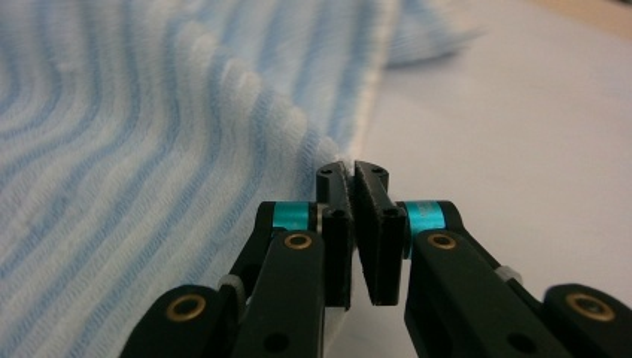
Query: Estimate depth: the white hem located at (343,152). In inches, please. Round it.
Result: It's 4 in away.
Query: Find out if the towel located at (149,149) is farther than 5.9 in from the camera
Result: No
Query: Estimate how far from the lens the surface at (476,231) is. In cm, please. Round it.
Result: The depth is 12 cm.
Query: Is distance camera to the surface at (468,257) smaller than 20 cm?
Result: Yes
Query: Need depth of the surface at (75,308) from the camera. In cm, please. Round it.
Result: Maybe 9 cm.
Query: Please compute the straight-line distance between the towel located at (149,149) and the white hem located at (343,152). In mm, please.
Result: Just about 65 mm.
